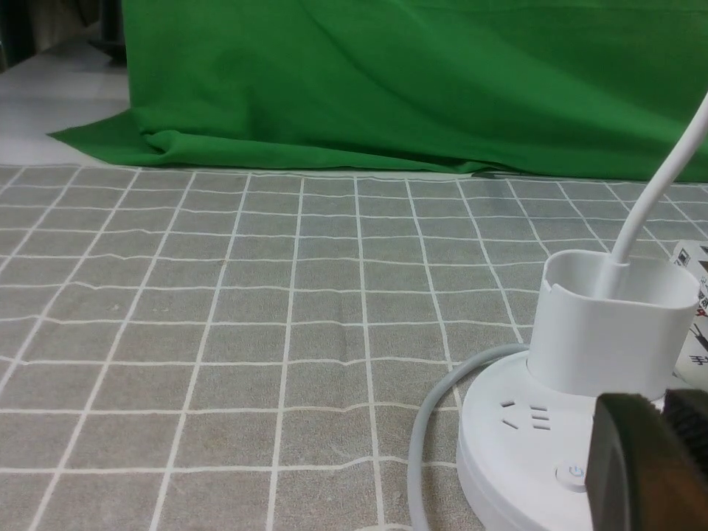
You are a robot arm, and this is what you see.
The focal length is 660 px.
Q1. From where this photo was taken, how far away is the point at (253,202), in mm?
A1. Estimated at 566 mm.

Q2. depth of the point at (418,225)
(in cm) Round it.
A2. The depth is 54 cm.

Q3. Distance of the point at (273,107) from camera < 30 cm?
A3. no

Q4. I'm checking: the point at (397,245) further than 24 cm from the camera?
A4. yes

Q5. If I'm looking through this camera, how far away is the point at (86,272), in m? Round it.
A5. It's 0.46 m away.

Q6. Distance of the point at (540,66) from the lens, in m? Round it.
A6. About 0.60 m from the camera.

